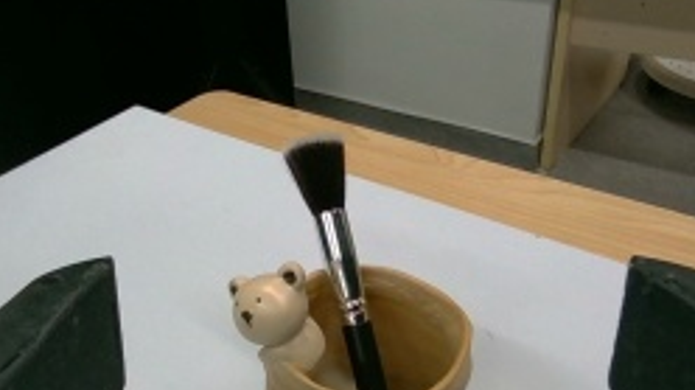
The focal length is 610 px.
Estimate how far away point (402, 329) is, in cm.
25.4
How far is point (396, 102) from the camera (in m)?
1.65
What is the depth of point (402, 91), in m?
1.62
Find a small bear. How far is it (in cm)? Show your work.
Pixel: (270, 301)
Endpoints: (263, 275), (289, 364)
Span in pixels = sqrt((289 - 263)^2 + (364 - 275)^2) = 93 px
Physical span: about 3.3 cm
Depth = focal length * physical span / span in pixels = 610 * 3.3 / 93 = 21.6 cm
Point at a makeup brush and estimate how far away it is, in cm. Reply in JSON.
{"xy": [315, 158], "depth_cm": 23.8}
